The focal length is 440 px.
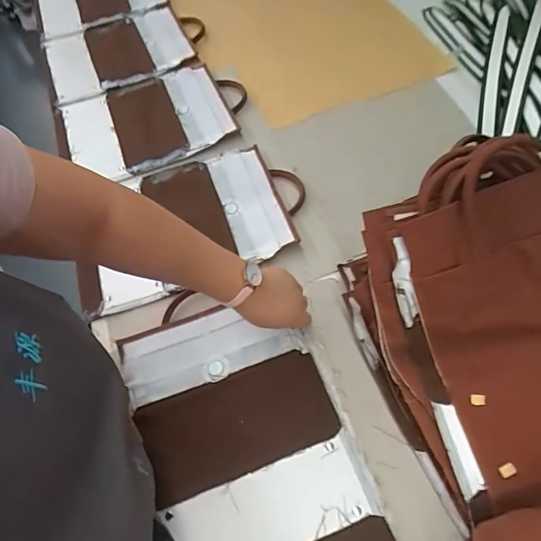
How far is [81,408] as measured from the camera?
0.292 meters

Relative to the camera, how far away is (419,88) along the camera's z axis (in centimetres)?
80.5

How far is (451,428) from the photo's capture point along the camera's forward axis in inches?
19.39

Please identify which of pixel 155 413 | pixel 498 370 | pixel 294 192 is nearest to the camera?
pixel 498 370

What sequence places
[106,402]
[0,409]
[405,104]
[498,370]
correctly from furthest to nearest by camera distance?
1. [405,104]
2. [498,370]
3. [106,402]
4. [0,409]

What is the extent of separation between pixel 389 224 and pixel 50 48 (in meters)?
0.988

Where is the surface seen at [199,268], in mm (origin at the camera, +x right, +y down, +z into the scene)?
(-76, -2, 480)

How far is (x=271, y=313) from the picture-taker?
544mm

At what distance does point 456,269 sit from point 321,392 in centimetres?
23.6

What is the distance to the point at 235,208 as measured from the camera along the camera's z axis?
753 mm

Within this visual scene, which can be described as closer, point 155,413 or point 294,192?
point 155,413

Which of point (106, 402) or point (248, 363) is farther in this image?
point (248, 363)

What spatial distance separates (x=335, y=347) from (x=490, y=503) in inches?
9.62

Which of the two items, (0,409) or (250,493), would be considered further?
(250,493)

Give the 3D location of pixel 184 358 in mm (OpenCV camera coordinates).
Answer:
(-117, 120, 607)

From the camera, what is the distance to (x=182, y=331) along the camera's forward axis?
2.053 feet

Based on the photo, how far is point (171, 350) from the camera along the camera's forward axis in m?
0.614

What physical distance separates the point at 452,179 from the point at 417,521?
1.240 feet

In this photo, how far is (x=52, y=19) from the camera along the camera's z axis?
1108mm

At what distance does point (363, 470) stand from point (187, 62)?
92.0 cm

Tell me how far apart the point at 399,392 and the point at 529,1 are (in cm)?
88.3

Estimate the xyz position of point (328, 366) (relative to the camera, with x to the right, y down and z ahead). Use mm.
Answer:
(78, 130, 604)

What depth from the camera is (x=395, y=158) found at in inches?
42.67
